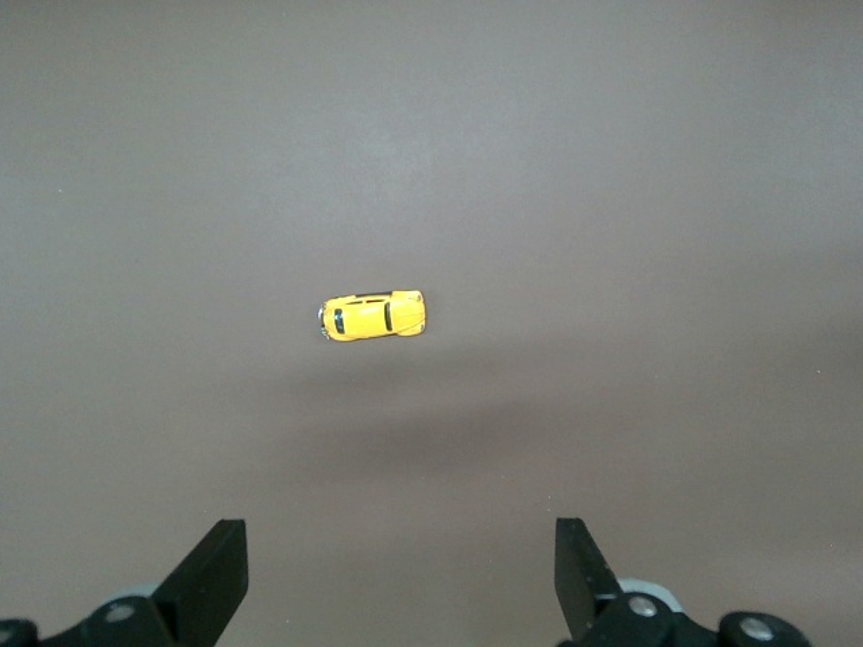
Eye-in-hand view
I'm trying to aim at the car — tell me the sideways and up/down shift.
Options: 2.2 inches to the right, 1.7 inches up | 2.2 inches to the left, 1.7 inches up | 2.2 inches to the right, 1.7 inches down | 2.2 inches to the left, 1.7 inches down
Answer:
2.2 inches to the left, 1.7 inches up
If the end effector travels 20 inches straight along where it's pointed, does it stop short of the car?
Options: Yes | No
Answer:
No
